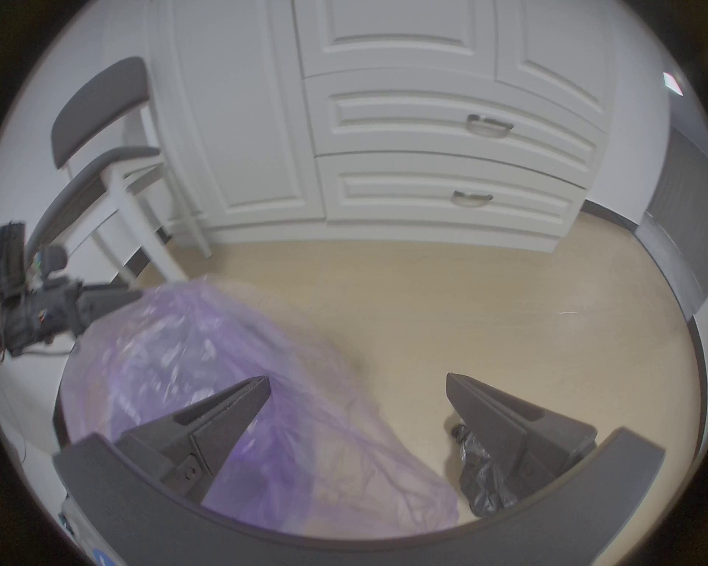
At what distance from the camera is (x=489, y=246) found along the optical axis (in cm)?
52.9

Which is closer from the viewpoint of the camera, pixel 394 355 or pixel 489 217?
pixel 394 355

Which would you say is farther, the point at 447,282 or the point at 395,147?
the point at 447,282

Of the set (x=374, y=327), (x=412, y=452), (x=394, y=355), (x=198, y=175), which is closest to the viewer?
(x=412, y=452)

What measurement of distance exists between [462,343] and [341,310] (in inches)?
10.56

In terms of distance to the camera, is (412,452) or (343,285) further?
(343,285)

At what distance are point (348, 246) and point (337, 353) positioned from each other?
0.34 meters

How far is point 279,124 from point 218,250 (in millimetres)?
531

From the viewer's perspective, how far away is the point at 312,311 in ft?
1.43

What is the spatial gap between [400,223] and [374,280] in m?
0.19

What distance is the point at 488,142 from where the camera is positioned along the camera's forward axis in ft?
1.01

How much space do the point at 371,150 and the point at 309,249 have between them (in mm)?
338

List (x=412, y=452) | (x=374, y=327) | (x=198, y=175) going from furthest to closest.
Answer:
(x=198, y=175)
(x=374, y=327)
(x=412, y=452)

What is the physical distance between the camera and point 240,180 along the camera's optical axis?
46.3 cm

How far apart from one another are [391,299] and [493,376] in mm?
271

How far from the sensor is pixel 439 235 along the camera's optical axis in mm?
536

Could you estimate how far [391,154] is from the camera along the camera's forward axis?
379 millimetres

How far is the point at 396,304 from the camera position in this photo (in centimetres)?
42.7

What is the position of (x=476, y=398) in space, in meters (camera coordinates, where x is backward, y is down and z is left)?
(-0.063, 0.047, -0.051)

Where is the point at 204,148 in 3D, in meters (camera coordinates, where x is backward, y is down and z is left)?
(-0.382, -0.386, 0.427)

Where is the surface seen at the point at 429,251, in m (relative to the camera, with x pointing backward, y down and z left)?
(-0.535, -0.095, -0.223)

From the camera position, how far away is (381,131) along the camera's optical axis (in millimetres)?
342

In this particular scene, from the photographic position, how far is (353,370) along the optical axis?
33.8 cm
